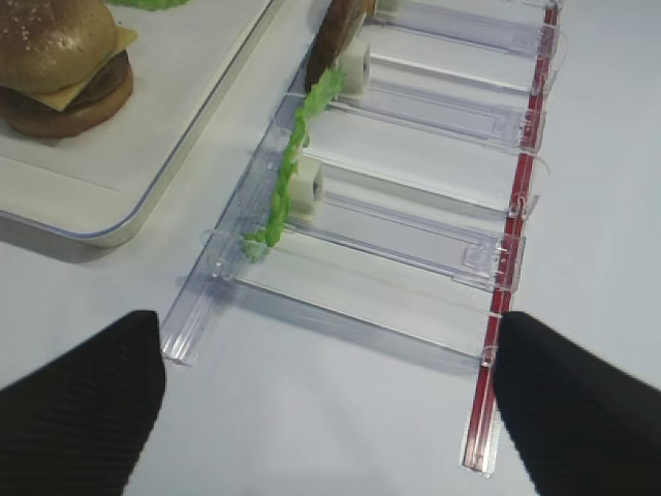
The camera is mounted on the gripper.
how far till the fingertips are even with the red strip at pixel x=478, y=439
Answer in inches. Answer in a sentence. For the fingertips to be even with the red strip at pixel x=478, y=439, the arm must advance 3.9 inches.
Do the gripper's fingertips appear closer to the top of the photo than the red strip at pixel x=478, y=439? Yes.
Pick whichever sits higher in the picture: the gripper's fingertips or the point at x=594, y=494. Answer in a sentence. The gripper's fingertips are higher in the picture.
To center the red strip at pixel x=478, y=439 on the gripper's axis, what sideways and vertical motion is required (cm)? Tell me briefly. Move the gripper 7.6 centimeters right and 12.7 centimeters down.
